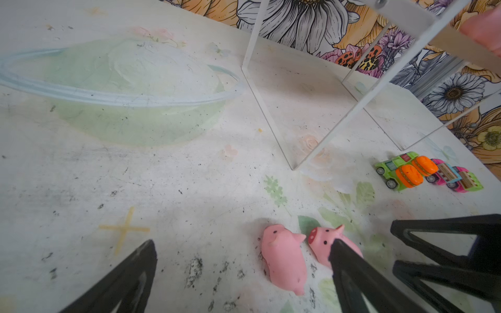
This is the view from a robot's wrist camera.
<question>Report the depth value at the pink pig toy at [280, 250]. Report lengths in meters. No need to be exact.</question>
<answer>The depth is 0.14 m.</answer>
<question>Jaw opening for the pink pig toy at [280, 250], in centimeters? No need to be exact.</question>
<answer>My estimate is 3 cm.</answer>
